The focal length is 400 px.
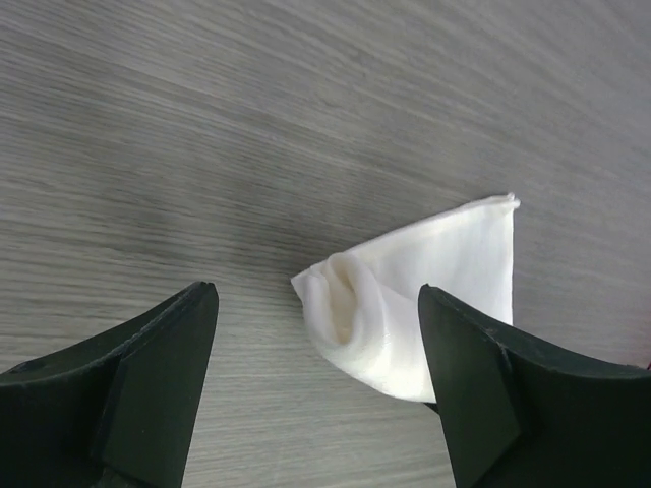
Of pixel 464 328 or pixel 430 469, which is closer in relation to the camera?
pixel 464 328

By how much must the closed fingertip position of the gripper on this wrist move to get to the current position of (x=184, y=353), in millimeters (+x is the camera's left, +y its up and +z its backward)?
(37, -13, 35)

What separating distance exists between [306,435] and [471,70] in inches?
9.23

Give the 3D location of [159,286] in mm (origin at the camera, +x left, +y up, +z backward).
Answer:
(73, -17, -173)

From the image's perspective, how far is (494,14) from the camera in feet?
0.770

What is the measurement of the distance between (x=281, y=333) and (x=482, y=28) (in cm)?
21.0

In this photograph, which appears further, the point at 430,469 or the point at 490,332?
the point at 430,469

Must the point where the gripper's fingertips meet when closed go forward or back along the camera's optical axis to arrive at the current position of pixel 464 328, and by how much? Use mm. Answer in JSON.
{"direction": "back", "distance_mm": 47}

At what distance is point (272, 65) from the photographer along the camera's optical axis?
17.8 centimetres

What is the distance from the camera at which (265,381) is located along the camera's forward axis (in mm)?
209

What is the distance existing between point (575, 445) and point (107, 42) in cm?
18.2

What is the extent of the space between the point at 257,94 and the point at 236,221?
0.189 ft

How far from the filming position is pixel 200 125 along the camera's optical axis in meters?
0.168

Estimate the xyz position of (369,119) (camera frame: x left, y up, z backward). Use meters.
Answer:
(-0.022, 0.066, -0.207)

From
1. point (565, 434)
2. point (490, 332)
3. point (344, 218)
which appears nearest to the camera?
point (565, 434)

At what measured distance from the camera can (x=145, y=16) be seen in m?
0.151

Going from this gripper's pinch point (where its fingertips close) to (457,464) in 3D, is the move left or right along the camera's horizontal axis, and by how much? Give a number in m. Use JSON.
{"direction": "right", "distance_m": 0.039}

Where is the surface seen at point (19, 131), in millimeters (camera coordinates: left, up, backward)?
(109, 41, -140)

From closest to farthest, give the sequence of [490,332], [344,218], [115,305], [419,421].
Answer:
1. [490,332]
2. [115,305]
3. [344,218]
4. [419,421]

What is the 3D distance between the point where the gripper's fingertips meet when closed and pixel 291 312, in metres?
0.062

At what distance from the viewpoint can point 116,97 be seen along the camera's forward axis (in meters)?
0.152

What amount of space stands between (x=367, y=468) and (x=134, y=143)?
0.772 feet

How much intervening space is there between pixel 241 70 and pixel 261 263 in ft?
0.287

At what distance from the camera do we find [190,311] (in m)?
0.119

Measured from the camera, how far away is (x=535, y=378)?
6.9 cm

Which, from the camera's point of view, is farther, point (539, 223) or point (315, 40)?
point (539, 223)

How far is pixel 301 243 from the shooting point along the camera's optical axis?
20.2 centimetres
